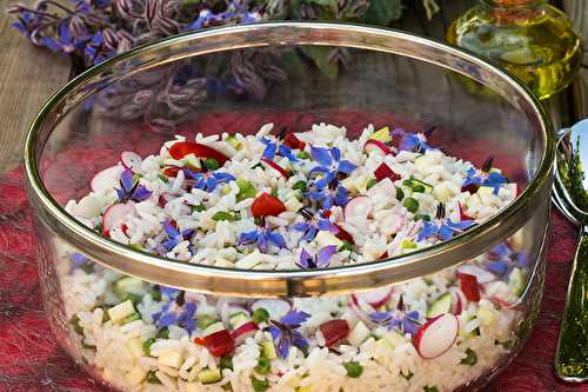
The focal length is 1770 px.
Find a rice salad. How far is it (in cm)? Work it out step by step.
Position in the image: (291, 233)
Edge pixels: (58, 268), (527, 261)
Apparent size = sqrt((527 - 58)**2 + (268 - 261)**2) = 469 px
Physical size ~ 18.8 cm
Distance = focal length * physical size / apparent size = 1770 * 18.8 / 469 = 71.0 cm
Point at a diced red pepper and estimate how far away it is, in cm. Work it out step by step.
Position in the image: (195, 151)
Edge pixels: (169, 147), (227, 157)
Apparent size = sqrt((227 - 169)**2 + (157 - 147)**2) = 59 px
Physical size ~ 2.7 cm
Distance = focal length * physical size / apparent size = 1770 * 2.7 / 59 = 81.0 cm
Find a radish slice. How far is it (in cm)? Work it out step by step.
Position in the image: (436, 336)
Edge pixels: (419, 353), (455, 317)
Apparent size = sqrt((455 - 419)**2 + (353 - 317)**2) = 51 px
Physical size ~ 2.0 cm
Distance = focal length * physical size / apparent size = 1770 * 2.0 / 51 = 69.4 cm
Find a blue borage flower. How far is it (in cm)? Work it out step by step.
Position in the image: (443, 228)
Edge pixels: (419, 233), (474, 224)
Apparent size = sqrt((474 - 419)**2 + (233 - 224)**2) = 56 px
Physical size ~ 2.3 cm
Distance = focal length * physical size / apparent size = 1770 * 2.3 / 56 = 72.7 cm
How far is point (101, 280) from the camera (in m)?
0.686
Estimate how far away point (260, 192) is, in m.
0.783
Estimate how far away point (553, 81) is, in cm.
99.6
